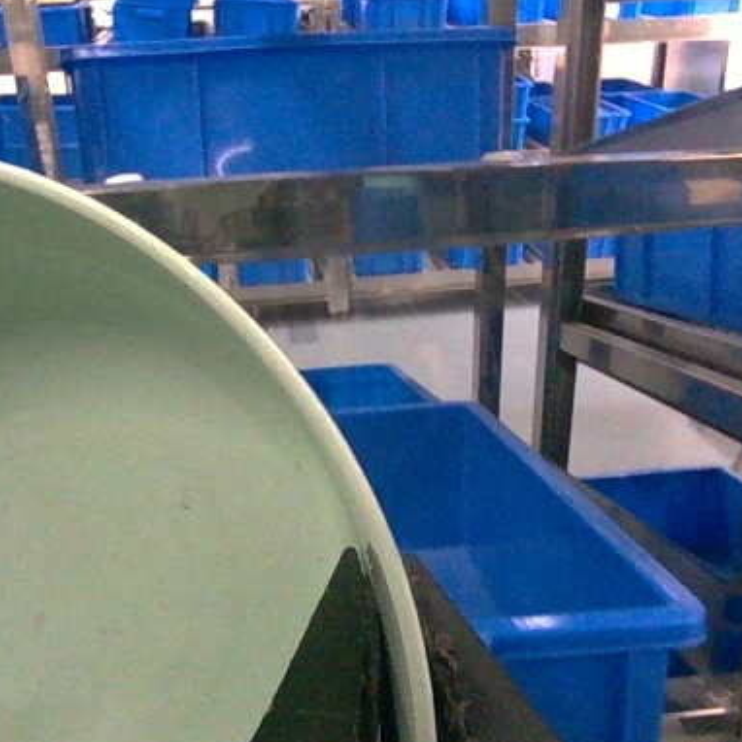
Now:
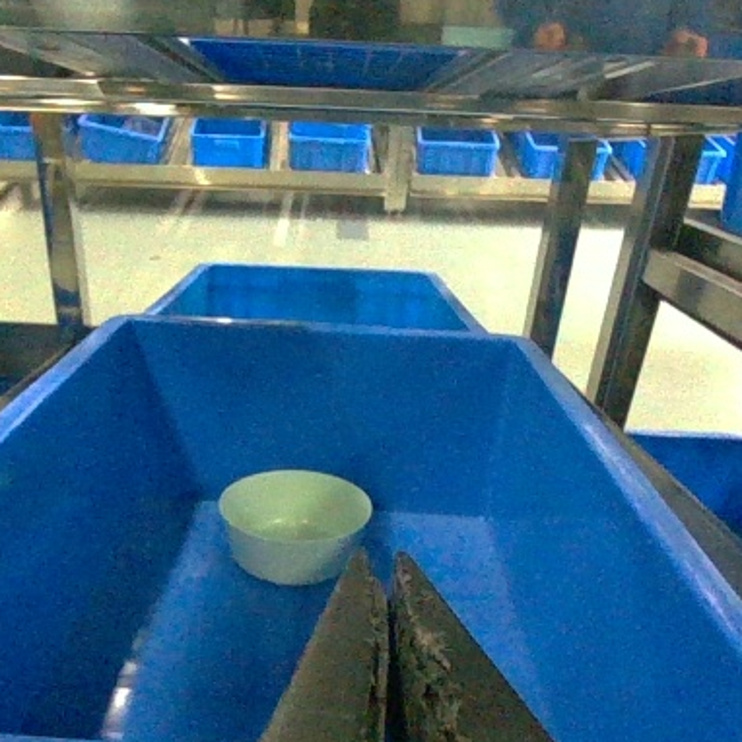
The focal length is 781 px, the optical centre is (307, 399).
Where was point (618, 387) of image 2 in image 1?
[556, 439]
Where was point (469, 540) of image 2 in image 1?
[455, 565]
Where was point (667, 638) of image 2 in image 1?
[591, 573]
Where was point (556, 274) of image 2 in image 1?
[491, 352]
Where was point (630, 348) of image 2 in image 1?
[560, 405]
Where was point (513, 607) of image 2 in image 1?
[496, 605]
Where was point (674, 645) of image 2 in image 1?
[596, 575]
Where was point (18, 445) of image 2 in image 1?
hidden
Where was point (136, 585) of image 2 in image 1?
hidden
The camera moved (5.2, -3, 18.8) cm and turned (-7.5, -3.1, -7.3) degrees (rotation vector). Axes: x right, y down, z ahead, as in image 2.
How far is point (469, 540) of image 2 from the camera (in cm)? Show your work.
Match in image 1: (455, 565)
Lens distortion: small
Without the rotation = (455, 565) rotated by (7.5, 3.1, 7.3) degrees = (480, 482)
Parallax in y = 482 - 540 = -58 px
Pixels from centre = 482 - 399 = 83 px
Depth = (focal length * move down - pixels from centre * move ahead) / parallax = (781 * (-3) - 83 * 18.8) / (-58) = (-2343 - 1560.4) / (-58) = -3903.4 / (-58) = 67.3 cm
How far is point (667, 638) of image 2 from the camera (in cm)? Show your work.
Match in image 1: (591, 573)
Lens distortion: small
Without the rotation = (591, 573) rotated by (7.5, 3.1, 7.3) degrees = (614, 508)
Parallax in y = 508 - 638 = -130 px
Pixels from centre = 508 - 399 = 109 px
Depth = (focal length * move down - pixels from centre * move ahead) / parallax = (781 * (-3) - 109 * 18.8) / (-130) = (-2343 - 2049.2) / (-130) = -4392.2 / (-130) = 33.8 cm
